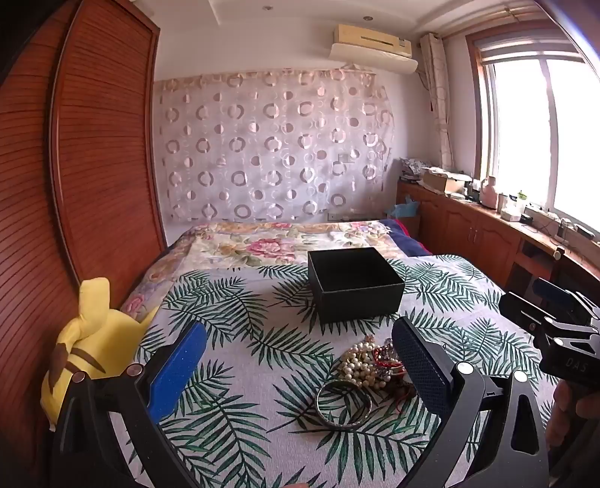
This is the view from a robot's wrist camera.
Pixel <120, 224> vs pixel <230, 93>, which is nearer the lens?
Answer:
pixel <120, 224>
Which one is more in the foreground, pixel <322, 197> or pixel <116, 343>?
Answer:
pixel <116, 343>
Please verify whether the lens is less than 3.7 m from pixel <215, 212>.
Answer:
yes
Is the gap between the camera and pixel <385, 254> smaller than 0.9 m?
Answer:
no
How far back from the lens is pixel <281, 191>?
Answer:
about 2.09 m
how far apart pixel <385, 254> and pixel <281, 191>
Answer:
about 1.28 m
